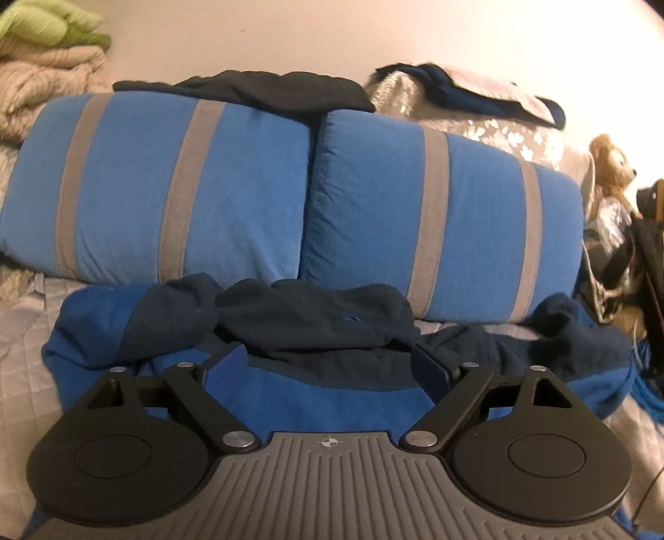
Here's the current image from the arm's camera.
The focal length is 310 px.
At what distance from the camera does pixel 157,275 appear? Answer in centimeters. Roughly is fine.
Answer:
38
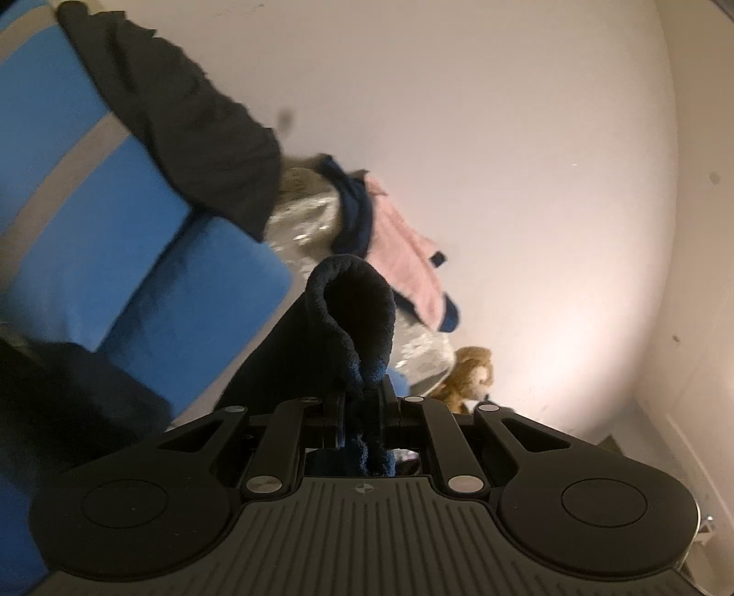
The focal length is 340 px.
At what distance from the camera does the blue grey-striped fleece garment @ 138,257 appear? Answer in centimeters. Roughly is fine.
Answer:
34
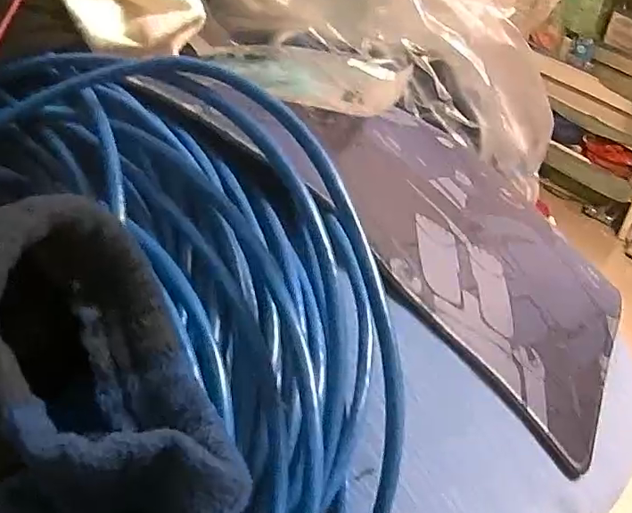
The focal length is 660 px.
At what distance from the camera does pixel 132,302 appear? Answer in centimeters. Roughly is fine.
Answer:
14
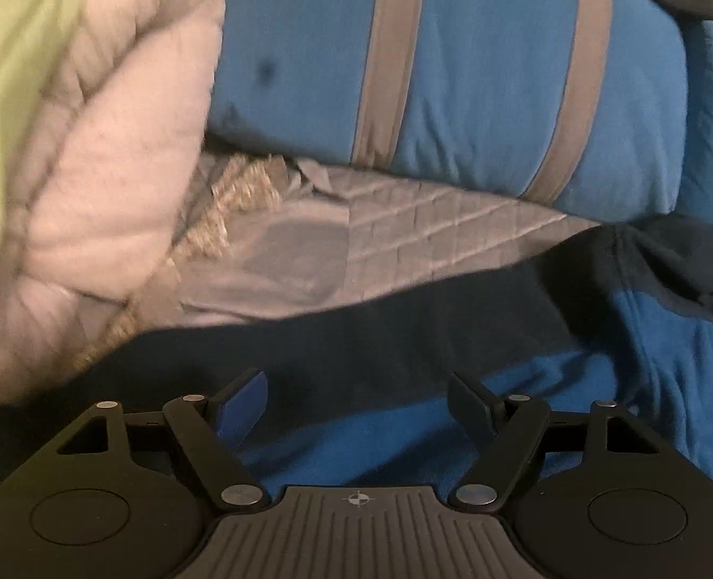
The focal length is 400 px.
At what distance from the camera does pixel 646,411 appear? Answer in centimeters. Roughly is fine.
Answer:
18
